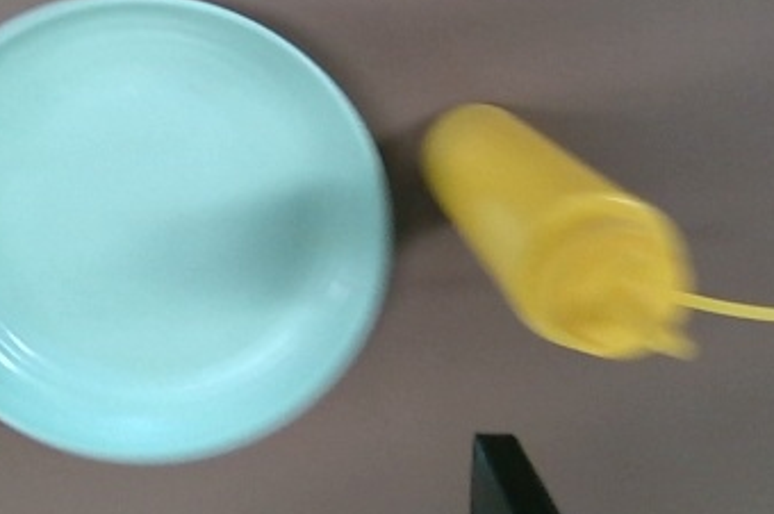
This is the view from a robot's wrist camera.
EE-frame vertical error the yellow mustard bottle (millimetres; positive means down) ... -16
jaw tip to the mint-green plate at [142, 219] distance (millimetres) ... 217
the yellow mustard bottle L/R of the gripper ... right
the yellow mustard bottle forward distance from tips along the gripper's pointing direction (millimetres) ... 76
